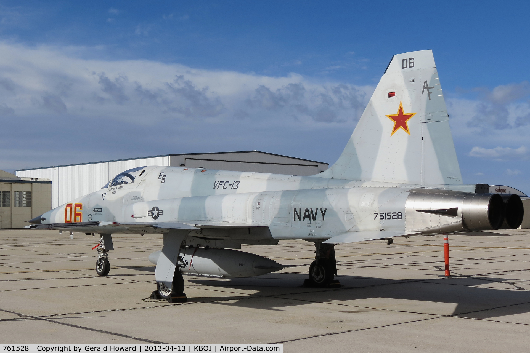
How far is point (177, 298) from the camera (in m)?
9.812
